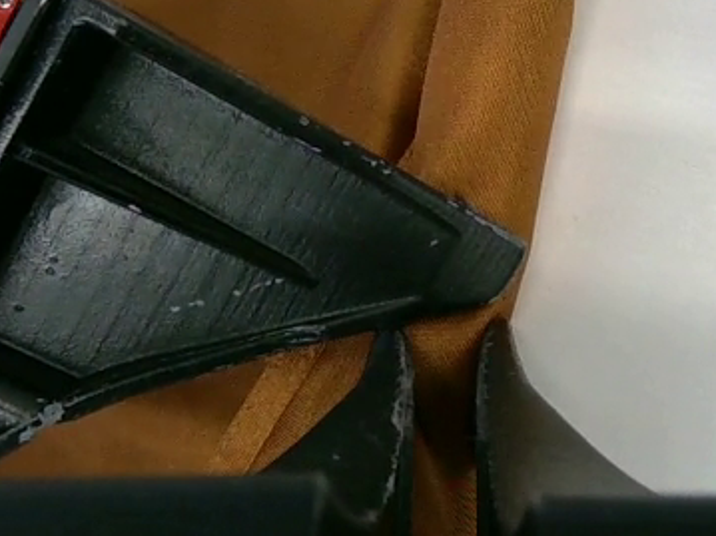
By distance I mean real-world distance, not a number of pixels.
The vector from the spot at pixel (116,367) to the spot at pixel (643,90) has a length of 4.2 in.
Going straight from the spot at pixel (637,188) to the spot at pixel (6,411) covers 4.4 in.
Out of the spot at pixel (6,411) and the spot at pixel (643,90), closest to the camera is the spot at pixel (6,411).
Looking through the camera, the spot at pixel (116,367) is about 5.1 in away.
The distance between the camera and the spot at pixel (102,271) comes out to 4.9 in.
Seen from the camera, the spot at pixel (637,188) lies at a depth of 5.6 in.
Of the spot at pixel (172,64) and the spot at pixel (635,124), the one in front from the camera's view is the spot at pixel (172,64).
